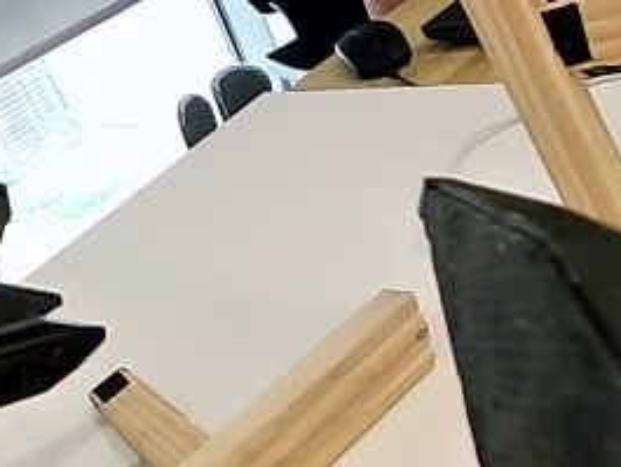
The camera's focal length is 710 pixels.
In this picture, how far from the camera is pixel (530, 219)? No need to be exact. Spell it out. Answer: Eight centimetres
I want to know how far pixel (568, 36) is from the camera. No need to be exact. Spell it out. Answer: Twenty-five centimetres
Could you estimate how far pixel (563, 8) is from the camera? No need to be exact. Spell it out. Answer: Twenty-five centimetres
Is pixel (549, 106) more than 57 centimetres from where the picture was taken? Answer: No
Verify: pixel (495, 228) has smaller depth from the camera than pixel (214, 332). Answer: Yes
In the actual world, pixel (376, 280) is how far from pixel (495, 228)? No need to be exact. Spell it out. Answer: Thirty-two centimetres
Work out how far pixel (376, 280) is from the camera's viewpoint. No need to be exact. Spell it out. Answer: Forty centimetres
